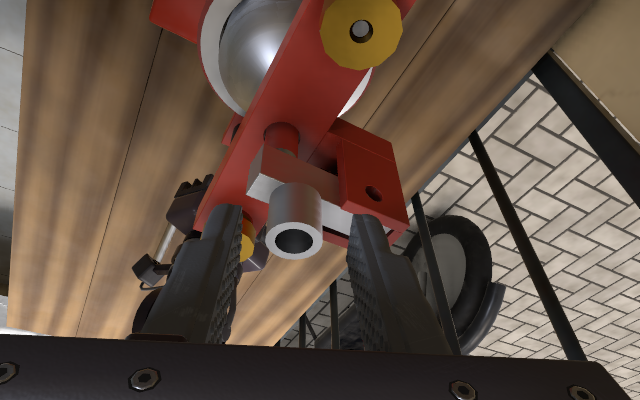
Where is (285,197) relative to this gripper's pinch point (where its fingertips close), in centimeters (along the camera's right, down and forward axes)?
(-0.4, -1.3, 0.5)

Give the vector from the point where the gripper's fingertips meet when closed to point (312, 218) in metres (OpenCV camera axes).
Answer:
(0.006, -0.005, -0.001)

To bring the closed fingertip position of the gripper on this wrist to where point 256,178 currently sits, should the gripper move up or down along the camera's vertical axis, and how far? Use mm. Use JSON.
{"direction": "up", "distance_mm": 21}

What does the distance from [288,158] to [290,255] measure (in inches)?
1.69

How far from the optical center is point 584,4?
41.3 centimetres

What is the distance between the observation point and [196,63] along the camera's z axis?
449 mm

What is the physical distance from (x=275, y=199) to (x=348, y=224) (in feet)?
0.126

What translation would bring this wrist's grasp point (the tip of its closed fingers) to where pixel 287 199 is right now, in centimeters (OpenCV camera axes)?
(-0.3, -1.2, 0.3)

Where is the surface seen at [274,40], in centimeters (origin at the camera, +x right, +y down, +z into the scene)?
(-2.4, -8.5, 22.8)

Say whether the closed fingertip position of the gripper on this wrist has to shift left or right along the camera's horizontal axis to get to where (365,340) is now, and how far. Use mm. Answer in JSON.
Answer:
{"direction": "right", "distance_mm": 22}

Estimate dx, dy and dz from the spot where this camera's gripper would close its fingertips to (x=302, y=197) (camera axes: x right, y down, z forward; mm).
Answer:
(2, -13, 5)

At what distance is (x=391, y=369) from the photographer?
7.3cm

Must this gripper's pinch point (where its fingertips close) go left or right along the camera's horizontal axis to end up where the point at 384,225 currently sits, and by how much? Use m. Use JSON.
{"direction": "right", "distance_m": 0.038}

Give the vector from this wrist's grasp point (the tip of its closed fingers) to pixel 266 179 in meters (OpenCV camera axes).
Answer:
(-0.012, -0.021, 0.009)

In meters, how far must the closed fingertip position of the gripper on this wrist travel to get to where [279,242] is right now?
0.011

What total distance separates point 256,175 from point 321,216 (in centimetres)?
3.1

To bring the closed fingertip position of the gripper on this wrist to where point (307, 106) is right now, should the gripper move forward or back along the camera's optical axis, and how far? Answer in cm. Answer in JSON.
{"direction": "forward", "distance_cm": 3.4}

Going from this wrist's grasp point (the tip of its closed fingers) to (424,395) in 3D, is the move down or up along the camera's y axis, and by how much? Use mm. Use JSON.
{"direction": "down", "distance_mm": 19}

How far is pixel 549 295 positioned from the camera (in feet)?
1.229

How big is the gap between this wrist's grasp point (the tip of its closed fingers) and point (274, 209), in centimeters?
1.2
